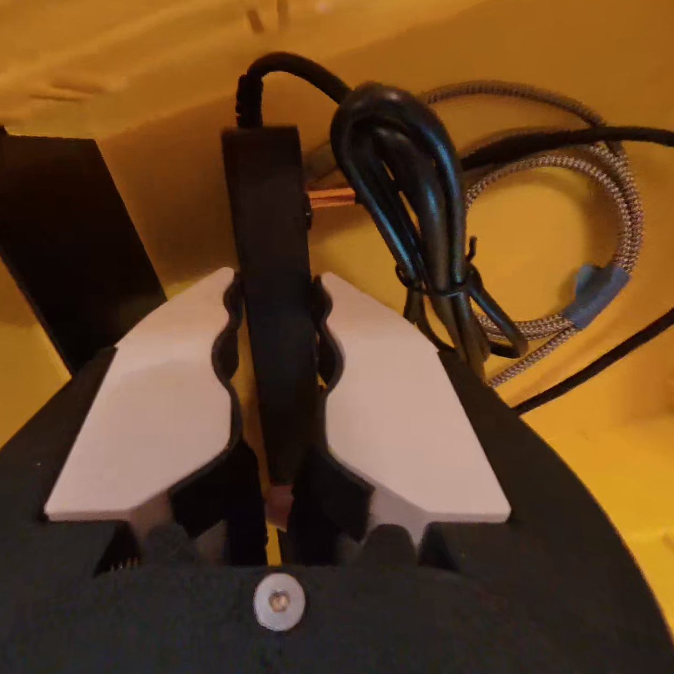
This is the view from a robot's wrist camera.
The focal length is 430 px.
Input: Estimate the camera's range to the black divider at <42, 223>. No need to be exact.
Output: 0.10 meters.
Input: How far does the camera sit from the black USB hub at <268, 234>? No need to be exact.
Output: 0.12 meters.
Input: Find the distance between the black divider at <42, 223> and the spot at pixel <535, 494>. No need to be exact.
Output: 0.12 meters.
